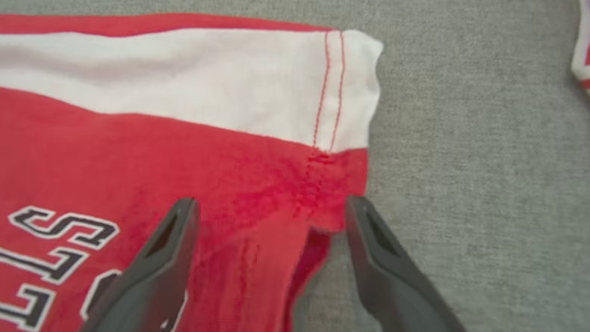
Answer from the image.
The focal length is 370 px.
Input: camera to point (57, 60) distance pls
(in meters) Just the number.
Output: 0.123
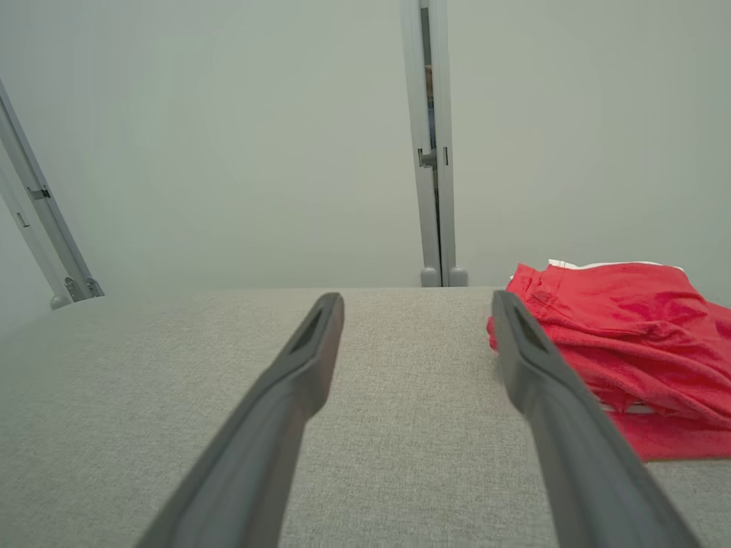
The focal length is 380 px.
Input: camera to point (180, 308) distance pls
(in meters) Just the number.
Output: 0.554
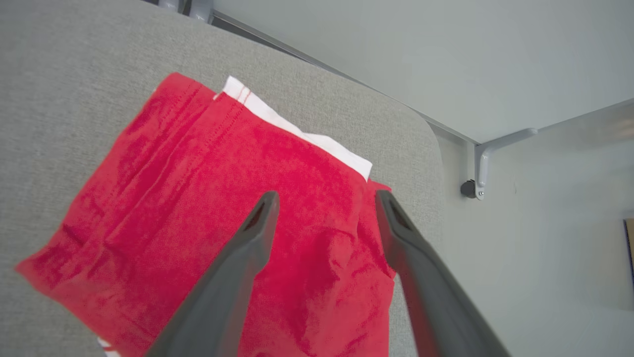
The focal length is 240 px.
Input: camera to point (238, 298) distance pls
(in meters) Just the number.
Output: 0.068
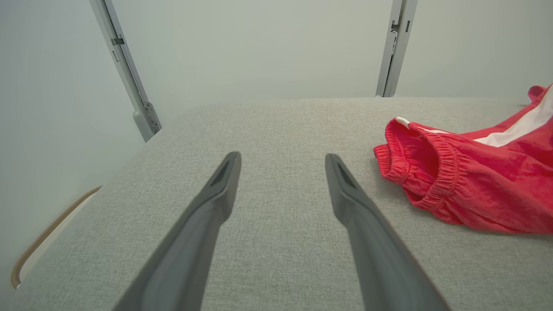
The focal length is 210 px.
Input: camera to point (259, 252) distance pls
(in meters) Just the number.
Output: 0.202
